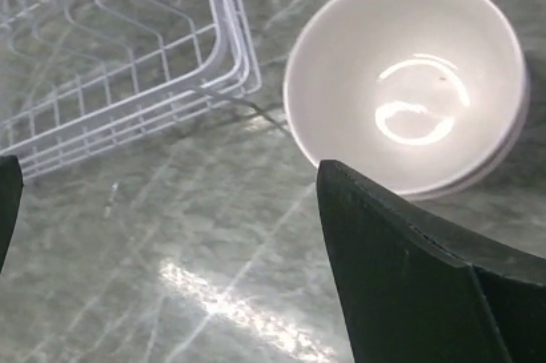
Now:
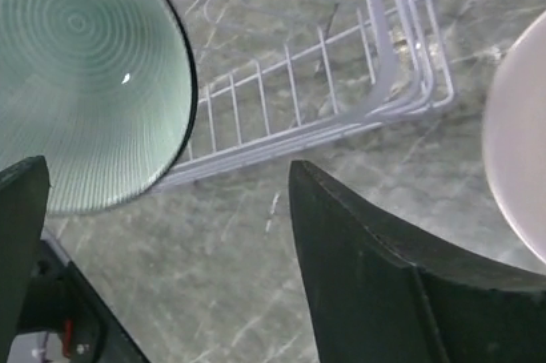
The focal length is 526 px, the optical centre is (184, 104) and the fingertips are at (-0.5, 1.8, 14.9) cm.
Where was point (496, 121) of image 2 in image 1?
[292, 81]
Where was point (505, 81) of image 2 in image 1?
[298, 53]
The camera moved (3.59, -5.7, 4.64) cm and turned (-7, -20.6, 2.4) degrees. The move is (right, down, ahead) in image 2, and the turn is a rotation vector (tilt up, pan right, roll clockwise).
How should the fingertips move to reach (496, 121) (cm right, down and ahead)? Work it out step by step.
In image 1: (292, 81)
Lens distortion: small
Corrected for the turn = (292, 81) rotated by (7, 20.6, -2.4) degrees = (516, -3)
Shift in y = -3 - 121 = -124 px
Pixels from centre = -3 - 104 = -107 px
Depth = (focal length · move down - pixels from centre · move ahead) / shift = (526 · (-5.7) - (-107) · 4.64) / (-124) = (-2998.2 - (-496.48)) / (-124) = -2501.72 / (-124) = 20.2 cm
Right of the camera = (x - centre x) · depth / focal length = (496 - 184) · 20.2 / 526 = 12.0 cm
Down from the camera = (y - centre y) · depth / focal length = (121 - 104) · 20.2 / 526 = 0.7 cm
Offset = (right, down, depth) - fingertips = (12.0, 0.7, 20.2) - (-0.5, 1.8, 14.9) = (12.5, -1.1, 5.3) cm
Between the fingers? no
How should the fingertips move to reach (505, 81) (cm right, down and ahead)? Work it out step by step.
In image 1: (298, 53)
Lens distortion: small
Corrected for the turn = (298, 53) rotated by (7, 20.6, -2.4) degrees = (525, -38)
Shift in y = -38 - 81 = -119 px
Pixels from centre = -38 - 104 = -142 px
Depth = (focal length · move down - pixels from centre · move ahead) / shift = (526 · (-5.7) - (-142) · 4.64) / (-119) = (-2998.2 - (-658.88)) / (-119) = -2339.32 / (-119) = 19.7 cm
Right of the camera ≈ 12.2 cm
Down from the camera ≈ -0.9 cm
Offset = (right, down, depth) - fingertips = (12.2, -0.9, 19.7) - (-0.5, 1.8, 14.9) = (12.7, -2.7, 4.8) cm
Between the fingers? no
